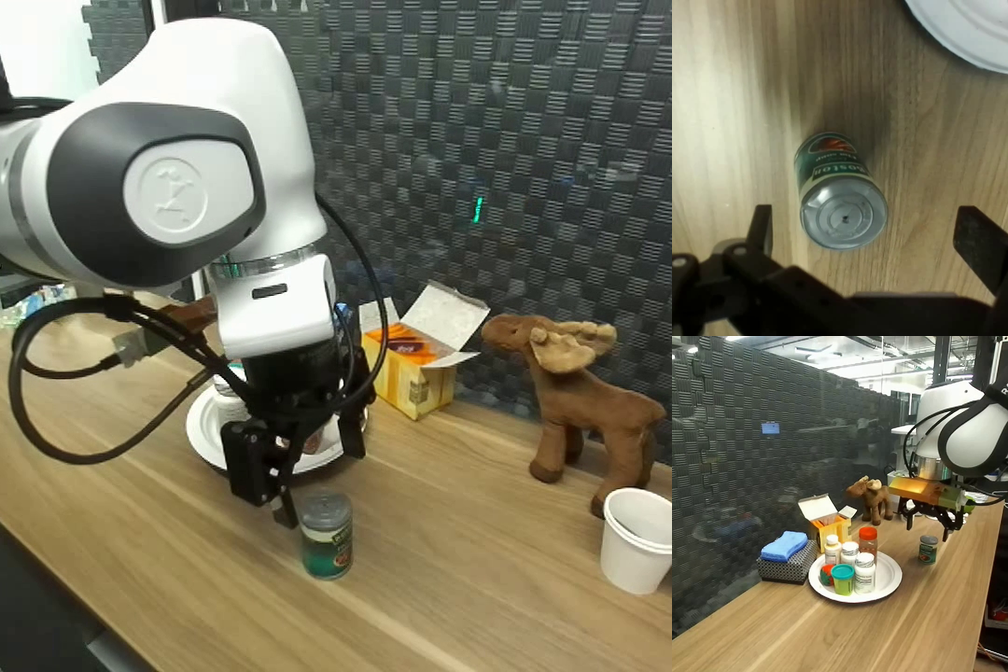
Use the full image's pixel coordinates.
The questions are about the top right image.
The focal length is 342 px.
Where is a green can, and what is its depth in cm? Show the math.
Position in the image: (842, 191)
Edges: (799, 214), (868, 172)
Size in pixels = sqrt((868 - 799)^2 + (214 - 172)^2) = 81 px
Physical size ≈ 4.1 cm
Depth = focal length * physical size / size in pixels = 342 * 4.1 / 81 = 17.3 cm
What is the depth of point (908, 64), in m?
0.20
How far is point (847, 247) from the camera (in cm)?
18.3
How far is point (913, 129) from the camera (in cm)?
22.4
